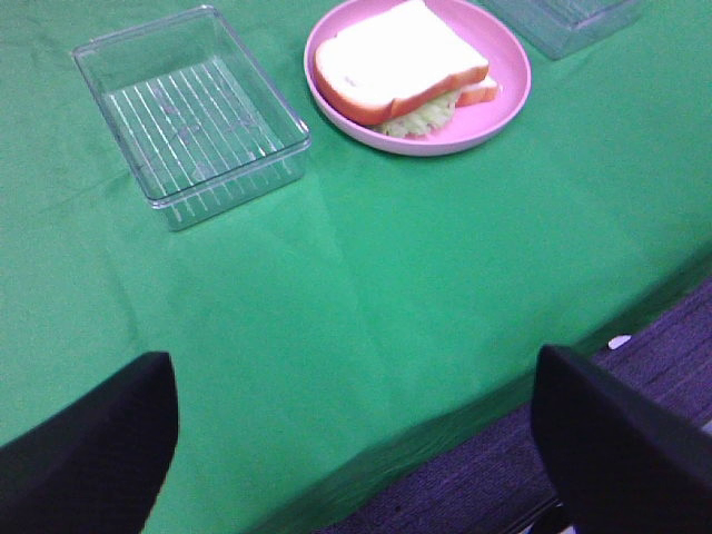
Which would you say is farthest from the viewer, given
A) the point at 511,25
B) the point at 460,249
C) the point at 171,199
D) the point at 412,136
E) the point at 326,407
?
the point at 511,25

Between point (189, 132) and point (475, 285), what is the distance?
280 mm

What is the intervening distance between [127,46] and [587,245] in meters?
0.43

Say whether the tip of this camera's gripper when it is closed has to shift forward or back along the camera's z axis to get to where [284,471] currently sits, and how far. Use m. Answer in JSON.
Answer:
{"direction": "forward", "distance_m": 0.224}

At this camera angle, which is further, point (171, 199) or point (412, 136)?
point (412, 136)

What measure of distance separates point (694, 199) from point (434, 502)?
2.369ft

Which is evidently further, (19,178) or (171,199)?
(19,178)

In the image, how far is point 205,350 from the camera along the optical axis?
1.257 feet

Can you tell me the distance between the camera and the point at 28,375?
0.37 m

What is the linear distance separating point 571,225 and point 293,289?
0.774 ft

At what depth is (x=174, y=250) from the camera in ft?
1.39

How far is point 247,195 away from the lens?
0.45 metres

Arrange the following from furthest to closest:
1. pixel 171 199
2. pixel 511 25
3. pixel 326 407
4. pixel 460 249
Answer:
pixel 511 25
pixel 460 249
pixel 171 199
pixel 326 407

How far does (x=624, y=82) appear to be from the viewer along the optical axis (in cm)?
55.4

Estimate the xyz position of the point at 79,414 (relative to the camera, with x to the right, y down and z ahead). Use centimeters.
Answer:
(-4.4, 2.8, 9.0)

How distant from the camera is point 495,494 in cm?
98.8

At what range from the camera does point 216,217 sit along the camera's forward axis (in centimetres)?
44.2

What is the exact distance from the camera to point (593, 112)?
1.735ft

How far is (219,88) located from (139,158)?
104mm

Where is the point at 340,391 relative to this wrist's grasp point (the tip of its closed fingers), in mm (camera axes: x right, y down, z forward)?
(-9, 69, 252)

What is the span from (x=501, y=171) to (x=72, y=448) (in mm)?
448

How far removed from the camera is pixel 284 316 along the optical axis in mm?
400

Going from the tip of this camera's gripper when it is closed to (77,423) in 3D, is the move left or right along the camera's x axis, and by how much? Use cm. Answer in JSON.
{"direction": "left", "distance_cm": 4.3}

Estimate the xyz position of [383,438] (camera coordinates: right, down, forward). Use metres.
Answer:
(0.019, 0.128, 0.358)

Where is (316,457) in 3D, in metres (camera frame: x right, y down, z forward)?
(-0.024, 0.136, 0.349)

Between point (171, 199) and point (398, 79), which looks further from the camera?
point (398, 79)

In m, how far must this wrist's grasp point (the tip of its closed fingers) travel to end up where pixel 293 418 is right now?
0.26
